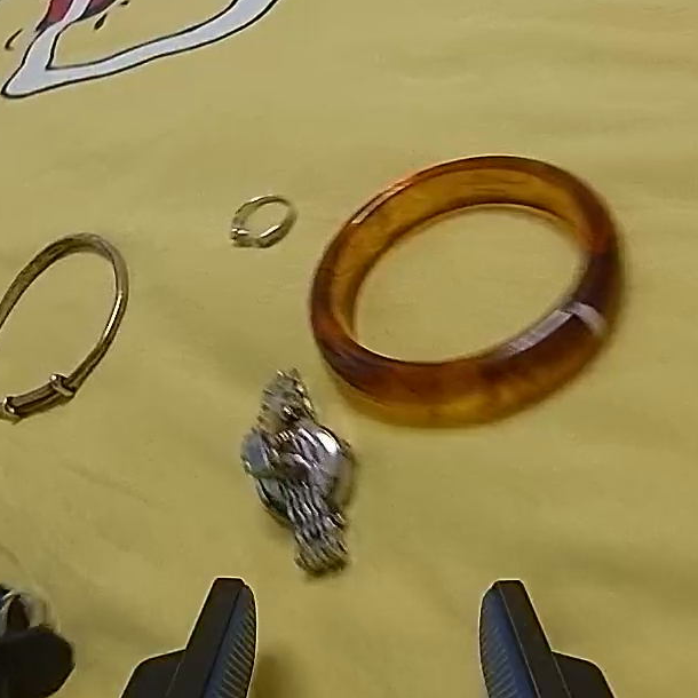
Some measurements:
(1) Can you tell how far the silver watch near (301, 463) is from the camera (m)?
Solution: roughly 0.153 metres
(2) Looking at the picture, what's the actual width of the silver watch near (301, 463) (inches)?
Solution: roughly 0.9 inches
